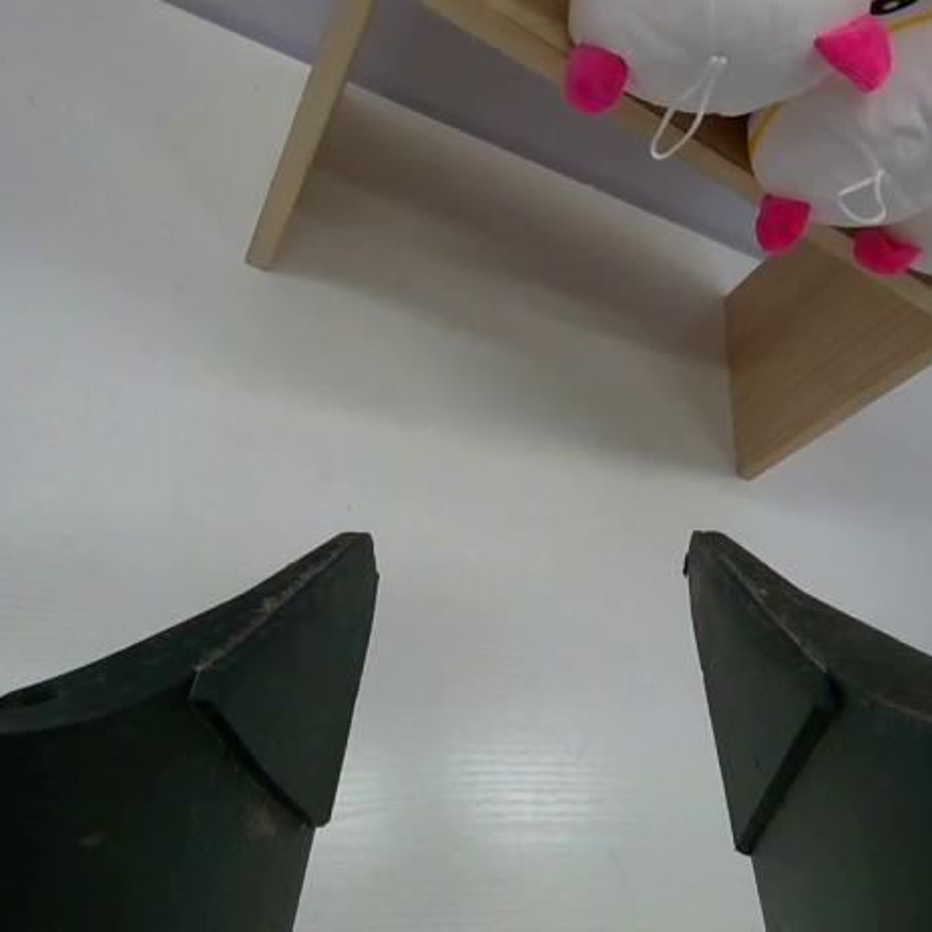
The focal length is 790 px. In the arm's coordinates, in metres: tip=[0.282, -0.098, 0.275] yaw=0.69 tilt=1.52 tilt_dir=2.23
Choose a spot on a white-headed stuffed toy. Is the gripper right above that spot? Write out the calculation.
White-headed stuffed toy: pixel (687, 39)
Where the gripper would land: (235, 807)
Gap right in the image ≈ 0.055 m
Gap up in the image ≈ 0.230 m
Image right, in the arm's axes = (cos(yaw), sin(yaw)) = (cos(0.69), sin(0.69)) = (0.771, 0.637)
Image up, in the arm's axes = (-sin(yaw), cos(yaw)) = (-0.637, 0.771)
Move = gap right * image right + gap up * image up = 0.055 * (0.771, 0.637) + 0.230 * (-0.637, 0.771) = (-0.104, 0.212) m
New position = tip + move = (0.282, -0.098) + (-0.104, 0.212) = (0.178, 0.114) m
Length of the move = sqrt((-0.104)^2 + 0.212^2) = 0.236 m
Lined up (within 0.02 m)? 0.236 >= 0.02, so no
